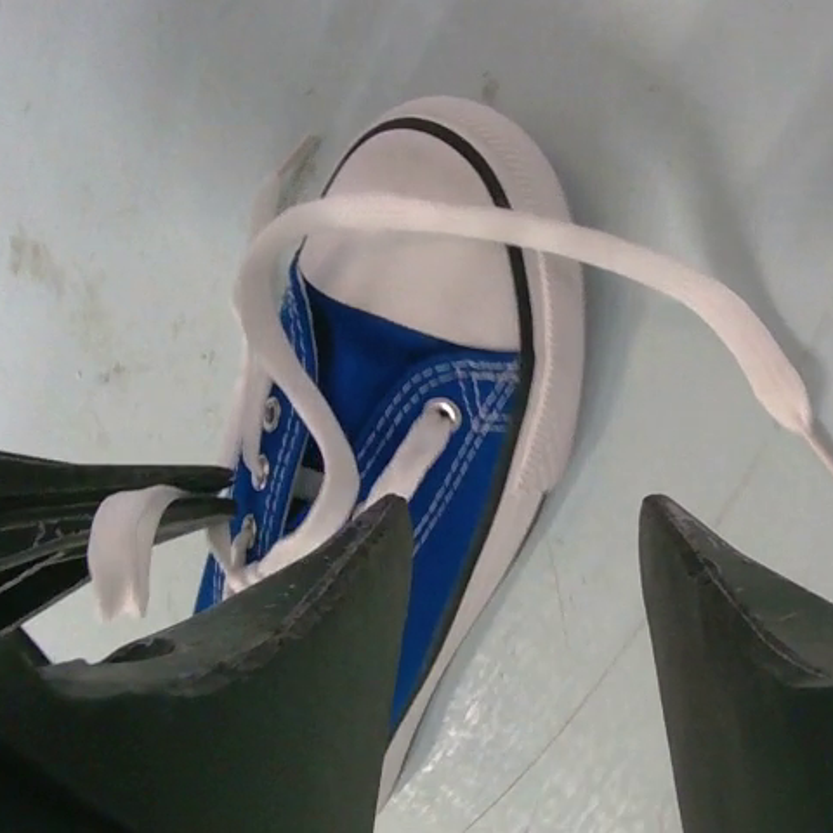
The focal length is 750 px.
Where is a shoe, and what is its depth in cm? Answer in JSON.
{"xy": [408, 382], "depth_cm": 19.0}
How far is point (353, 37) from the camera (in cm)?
22.6
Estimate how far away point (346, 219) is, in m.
0.188
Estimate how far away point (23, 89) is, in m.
0.290
